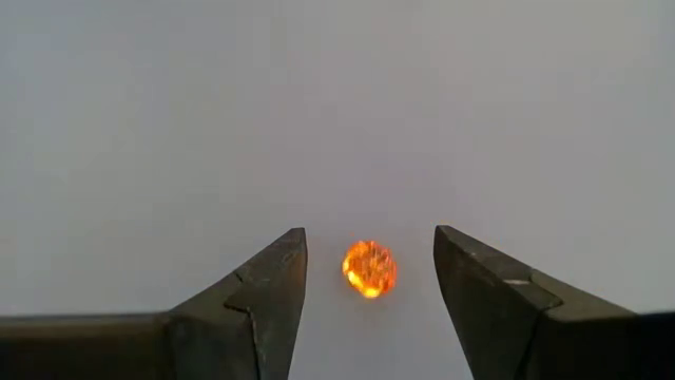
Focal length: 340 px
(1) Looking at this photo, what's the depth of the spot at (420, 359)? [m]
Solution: Approx. 0.148 metres
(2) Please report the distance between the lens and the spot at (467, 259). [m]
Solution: Approx. 0.082 metres
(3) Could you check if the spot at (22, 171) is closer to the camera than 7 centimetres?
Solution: No
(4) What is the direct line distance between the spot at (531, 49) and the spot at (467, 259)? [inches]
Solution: Approx. 7.1 inches
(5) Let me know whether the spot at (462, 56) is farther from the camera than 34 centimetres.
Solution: No
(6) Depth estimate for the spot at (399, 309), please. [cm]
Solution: Approx. 15.2 centimetres
